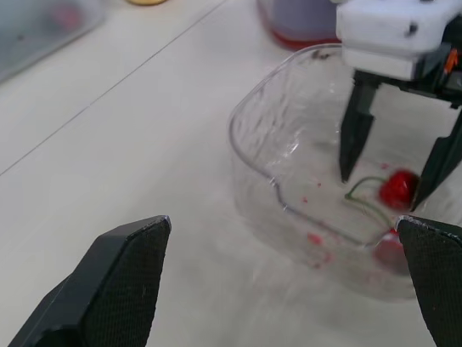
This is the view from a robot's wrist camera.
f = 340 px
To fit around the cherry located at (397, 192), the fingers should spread 22 millimeters.
